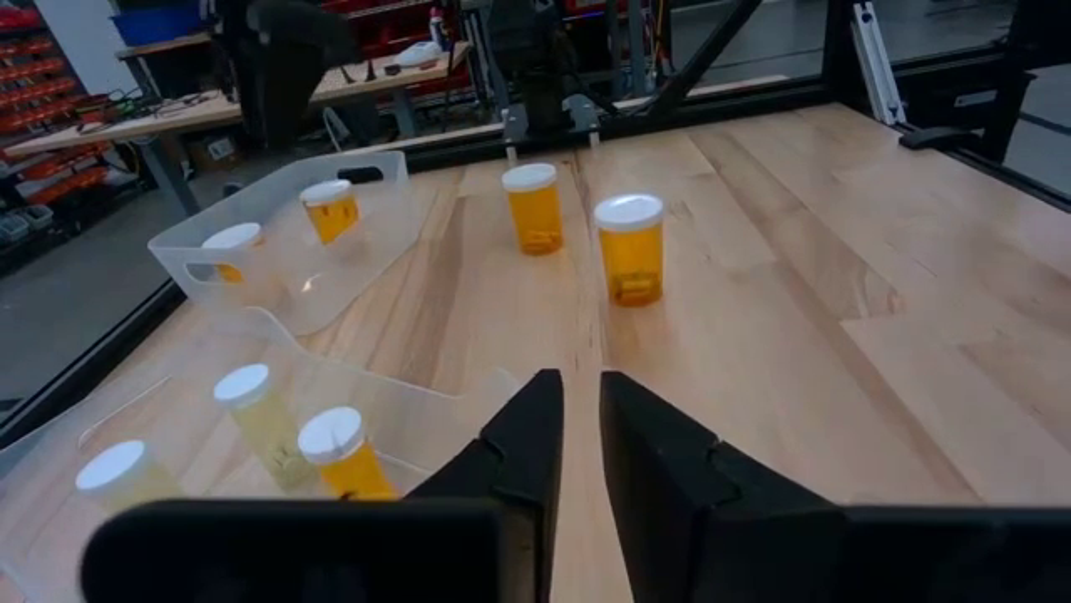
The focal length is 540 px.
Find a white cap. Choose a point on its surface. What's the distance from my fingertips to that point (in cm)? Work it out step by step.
Where the fingertips would meet: at (589, 402), depth: about 11.0 cm
White cap: at (630, 211), depth: about 35.3 cm
Ahead = object depth - fingertip depth = 35.3 - 11.0 = 24.3 cm
Right of the fingertips: about 4.9 cm
Down from the fingertips: about -8.1 cm
Total distance = sqrt(ahead^2 + right^2 + down^2) = sqrt(24.3^2 + 4.9^2 + (-8.1)^2) = 26.1 cm
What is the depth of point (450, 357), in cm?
36.3
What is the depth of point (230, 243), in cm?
41.3
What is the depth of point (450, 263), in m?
0.480
